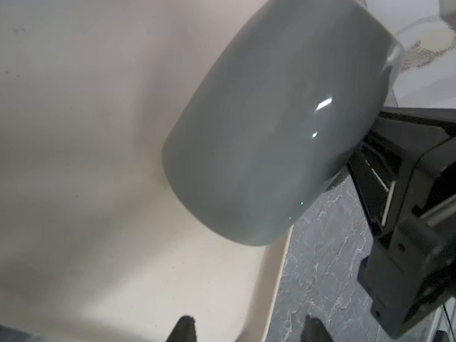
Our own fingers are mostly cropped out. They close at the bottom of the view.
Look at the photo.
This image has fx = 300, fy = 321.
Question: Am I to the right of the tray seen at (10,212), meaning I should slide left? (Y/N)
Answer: Y

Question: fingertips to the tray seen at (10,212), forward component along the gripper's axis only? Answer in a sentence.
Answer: Along the tool axis, the tray seen at (10,212) sits beyond the tool tip by 1.4 in.

